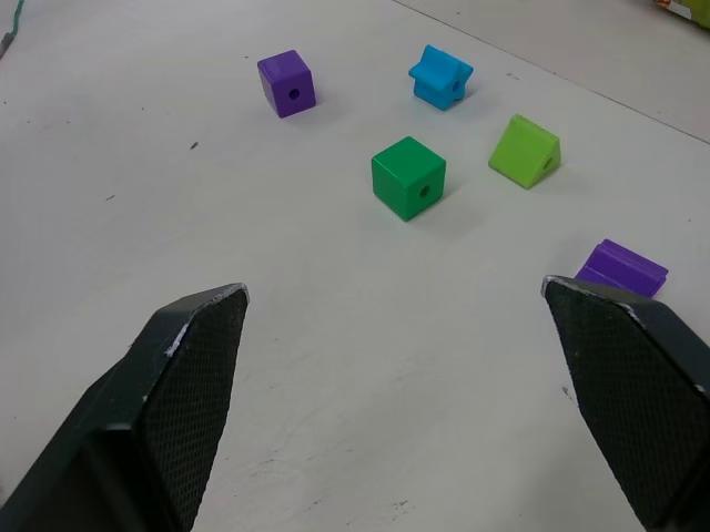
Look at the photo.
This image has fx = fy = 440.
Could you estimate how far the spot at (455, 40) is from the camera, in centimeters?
34.5 centimeters
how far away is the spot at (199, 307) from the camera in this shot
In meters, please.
0.076 meters
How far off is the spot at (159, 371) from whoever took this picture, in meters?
0.062 meters
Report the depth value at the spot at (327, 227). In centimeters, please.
23.3 centimeters
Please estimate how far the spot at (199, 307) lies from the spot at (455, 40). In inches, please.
13.6 inches
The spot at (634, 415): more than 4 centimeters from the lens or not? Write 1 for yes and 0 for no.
1
